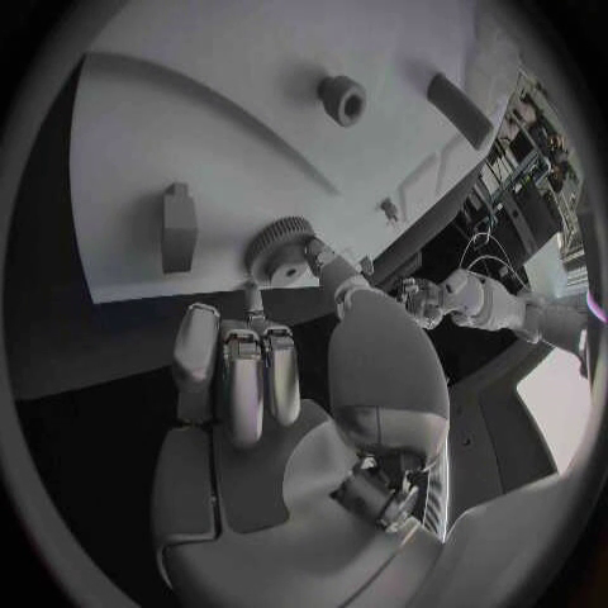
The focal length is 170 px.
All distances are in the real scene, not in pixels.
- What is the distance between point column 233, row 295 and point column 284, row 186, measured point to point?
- 4.2 inches
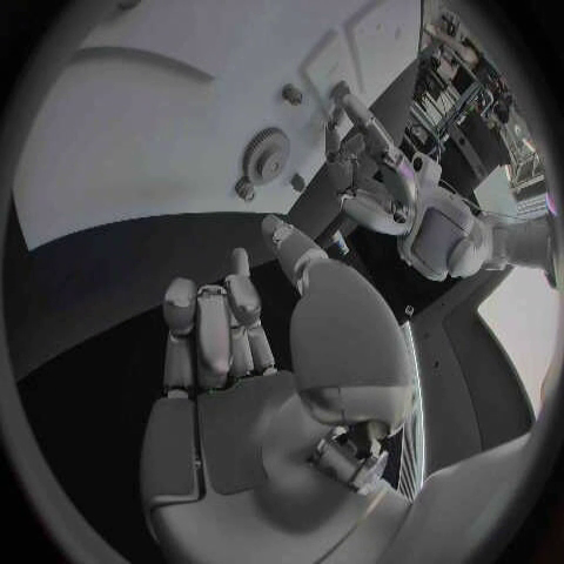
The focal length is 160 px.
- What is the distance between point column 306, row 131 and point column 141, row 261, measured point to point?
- 9.7 inches
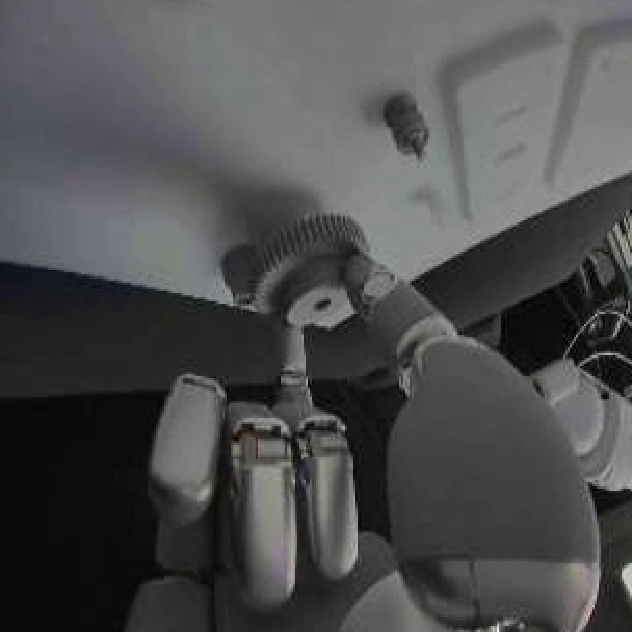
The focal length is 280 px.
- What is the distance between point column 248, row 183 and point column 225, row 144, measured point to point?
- 0.8 inches
